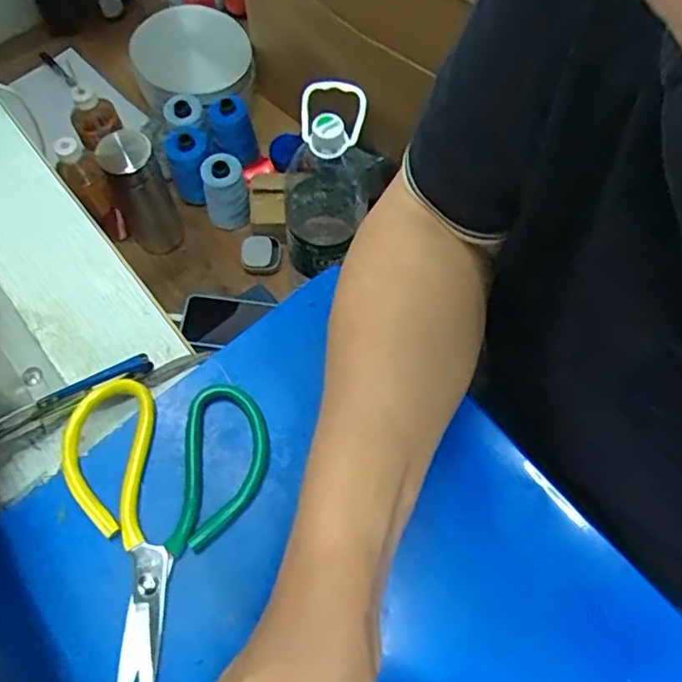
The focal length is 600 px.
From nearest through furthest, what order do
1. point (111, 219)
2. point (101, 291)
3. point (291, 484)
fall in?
point (291, 484)
point (101, 291)
point (111, 219)

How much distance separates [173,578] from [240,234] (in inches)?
25.54

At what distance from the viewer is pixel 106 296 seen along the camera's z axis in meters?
0.445

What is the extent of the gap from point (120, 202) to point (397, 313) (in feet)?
2.243

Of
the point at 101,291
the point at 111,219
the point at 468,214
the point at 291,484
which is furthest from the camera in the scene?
the point at 111,219

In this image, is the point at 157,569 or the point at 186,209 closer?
the point at 157,569

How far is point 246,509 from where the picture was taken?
37.1 centimetres

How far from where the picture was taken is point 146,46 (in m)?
0.905

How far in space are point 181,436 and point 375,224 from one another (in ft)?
0.591

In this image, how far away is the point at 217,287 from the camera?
3.012 feet

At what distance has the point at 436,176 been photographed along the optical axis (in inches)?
13.27

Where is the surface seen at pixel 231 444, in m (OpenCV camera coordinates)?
(-0.070, 0.066, 0.384)

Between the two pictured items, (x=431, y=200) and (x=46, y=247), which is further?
(x=46, y=247)

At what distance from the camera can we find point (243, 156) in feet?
3.087

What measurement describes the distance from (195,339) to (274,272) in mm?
158

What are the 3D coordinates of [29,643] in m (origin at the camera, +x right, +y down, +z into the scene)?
(-0.170, 0.165, 0.326)

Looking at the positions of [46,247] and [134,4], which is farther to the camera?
[134,4]

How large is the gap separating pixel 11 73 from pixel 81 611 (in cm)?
109.0

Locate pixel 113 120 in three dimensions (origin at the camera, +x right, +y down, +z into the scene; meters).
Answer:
(-0.317, -0.308, 0.830)

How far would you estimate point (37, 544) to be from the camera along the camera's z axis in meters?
0.351

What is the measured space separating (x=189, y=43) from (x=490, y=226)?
2.684 feet

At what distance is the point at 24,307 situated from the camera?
0.439 meters

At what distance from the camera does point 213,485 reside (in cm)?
37.4
